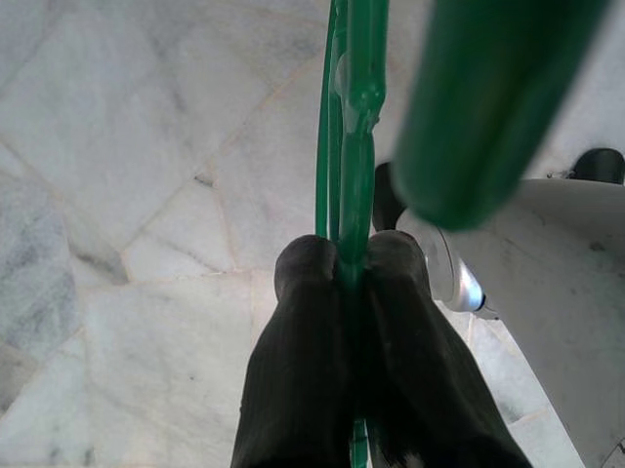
**I need to know if the point at <165, 319> is closer than 130 cm to the camera. Answer yes or no.**
Yes

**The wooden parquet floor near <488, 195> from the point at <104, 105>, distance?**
Not found

**floor visible? Answer yes or no.**
Yes

